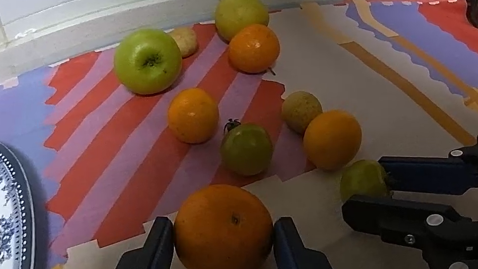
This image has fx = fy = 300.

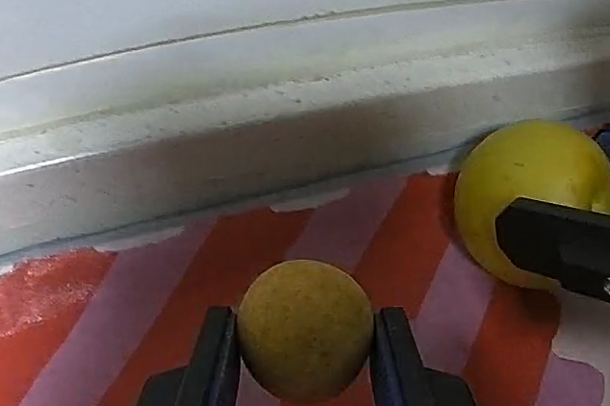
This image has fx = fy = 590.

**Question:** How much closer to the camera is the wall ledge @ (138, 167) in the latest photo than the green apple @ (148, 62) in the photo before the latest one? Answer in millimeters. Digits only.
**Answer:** 41

